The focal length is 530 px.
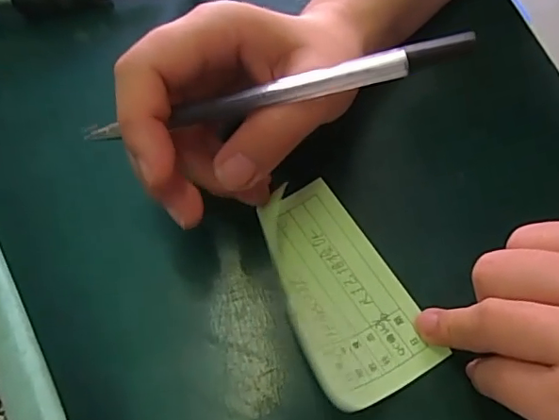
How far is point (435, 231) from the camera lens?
0.259 meters

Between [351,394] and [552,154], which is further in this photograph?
[552,154]

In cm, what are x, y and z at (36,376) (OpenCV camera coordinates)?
(-6.1, 4.1, 13.7)

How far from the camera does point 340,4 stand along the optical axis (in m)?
0.241

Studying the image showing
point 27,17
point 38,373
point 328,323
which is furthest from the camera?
point 27,17

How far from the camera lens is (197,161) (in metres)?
0.224

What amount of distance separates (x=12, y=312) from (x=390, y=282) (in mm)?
144

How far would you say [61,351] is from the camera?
21.7 centimetres

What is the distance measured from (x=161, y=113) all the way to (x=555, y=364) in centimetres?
14.7

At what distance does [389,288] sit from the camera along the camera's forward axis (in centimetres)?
22.6

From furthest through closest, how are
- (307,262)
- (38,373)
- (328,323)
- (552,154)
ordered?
(552,154), (307,262), (328,323), (38,373)

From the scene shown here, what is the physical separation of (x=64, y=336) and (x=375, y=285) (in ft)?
0.424

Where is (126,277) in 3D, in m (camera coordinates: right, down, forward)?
(-0.067, 0.030, 0.239)

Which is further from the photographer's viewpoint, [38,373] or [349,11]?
[349,11]

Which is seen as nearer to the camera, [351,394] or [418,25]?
[351,394]

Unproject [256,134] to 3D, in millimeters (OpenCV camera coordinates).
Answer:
(-8, -28, 194)

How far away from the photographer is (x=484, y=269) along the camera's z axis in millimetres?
184

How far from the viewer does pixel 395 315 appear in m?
0.220

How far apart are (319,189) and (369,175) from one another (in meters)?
0.039

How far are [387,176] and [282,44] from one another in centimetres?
10.1

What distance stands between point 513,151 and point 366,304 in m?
0.118

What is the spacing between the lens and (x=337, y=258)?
23.3 centimetres

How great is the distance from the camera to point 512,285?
0.174 metres
